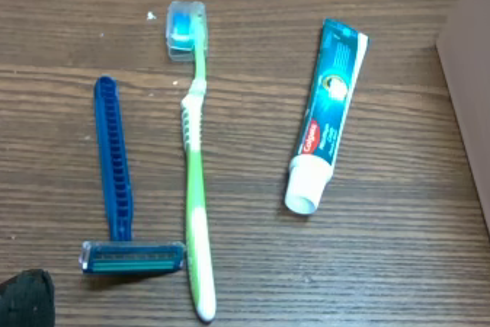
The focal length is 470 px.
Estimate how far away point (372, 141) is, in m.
0.267
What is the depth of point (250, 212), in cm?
22.9
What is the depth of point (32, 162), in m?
0.229
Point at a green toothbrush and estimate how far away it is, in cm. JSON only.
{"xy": [186, 29], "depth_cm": 28.1}
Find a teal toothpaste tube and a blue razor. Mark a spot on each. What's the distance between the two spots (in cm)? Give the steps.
Teal toothpaste tube: pixel (343, 44), depth ≈ 29.6 cm
Blue razor: pixel (111, 257), depth ≈ 18.7 cm
Gap across the image ≈ 14.7 cm
Depth gap = 29.6 - 18.7 = 10.9 cm
Total distance = √(gap across the image² + depth gap²) = √(14.7² + 10.9²) = 18.3 cm
